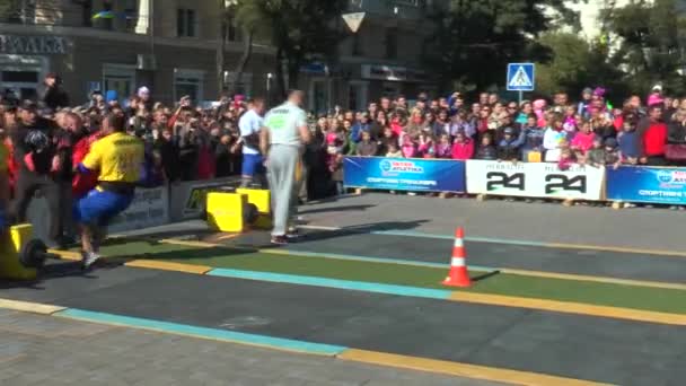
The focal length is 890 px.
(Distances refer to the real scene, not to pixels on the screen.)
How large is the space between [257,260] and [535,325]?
385cm

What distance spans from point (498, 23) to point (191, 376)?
43938mm

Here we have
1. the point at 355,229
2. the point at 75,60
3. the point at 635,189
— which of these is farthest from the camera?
the point at 75,60

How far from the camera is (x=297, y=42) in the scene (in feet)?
125

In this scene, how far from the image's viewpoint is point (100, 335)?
6770 millimetres

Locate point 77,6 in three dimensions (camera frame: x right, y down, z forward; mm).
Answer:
(-10295, -7235, 34469)

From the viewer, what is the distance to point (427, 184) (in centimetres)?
1755

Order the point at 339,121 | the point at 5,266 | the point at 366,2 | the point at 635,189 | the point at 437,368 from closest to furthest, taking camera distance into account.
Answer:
the point at 437,368
the point at 5,266
the point at 635,189
the point at 339,121
the point at 366,2

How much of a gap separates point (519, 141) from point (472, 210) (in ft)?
8.13

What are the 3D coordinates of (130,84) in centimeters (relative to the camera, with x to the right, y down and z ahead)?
(-883, -452, 3694)

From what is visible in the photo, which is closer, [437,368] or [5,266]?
[437,368]

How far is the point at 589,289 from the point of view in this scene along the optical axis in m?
8.52

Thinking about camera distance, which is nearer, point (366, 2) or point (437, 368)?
point (437, 368)

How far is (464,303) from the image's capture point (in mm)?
7871

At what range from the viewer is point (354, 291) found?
8.34m

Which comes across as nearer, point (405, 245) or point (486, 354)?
point (486, 354)

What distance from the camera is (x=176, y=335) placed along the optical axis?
22.2 feet

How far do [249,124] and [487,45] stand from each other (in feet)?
117

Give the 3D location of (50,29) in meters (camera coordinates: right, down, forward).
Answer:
(-10.92, -6.08, 33.19)

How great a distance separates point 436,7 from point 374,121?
33.9 meters

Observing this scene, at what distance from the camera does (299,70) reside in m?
42.3

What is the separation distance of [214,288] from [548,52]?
141ft

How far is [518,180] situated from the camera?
16656 millimetres
